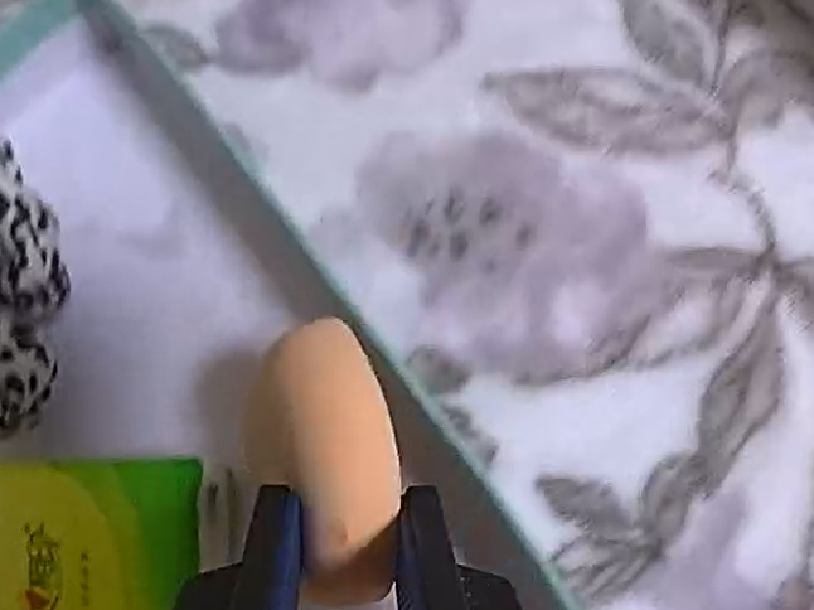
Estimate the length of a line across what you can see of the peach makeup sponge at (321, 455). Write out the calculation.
Real size: about 4.8 cm
Edge pixels: (290, 331), (359, 605)
Size in pixels = sqrt((359 - 290)^2 + (605 - 331)^2) = 283 px
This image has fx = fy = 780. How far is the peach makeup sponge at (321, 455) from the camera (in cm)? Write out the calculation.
Depth = focal length * real size / size in pixels = 780 * 4.8 / 283 = 13.2 cm
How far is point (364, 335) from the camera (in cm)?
14.5
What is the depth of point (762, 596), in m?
0.135
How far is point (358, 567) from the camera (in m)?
0.117
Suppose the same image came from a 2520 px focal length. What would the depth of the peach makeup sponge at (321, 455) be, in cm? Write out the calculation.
Depth = focal length * real size / size in pixels = 2520 * 4.8 / 283 = 42.7 cm
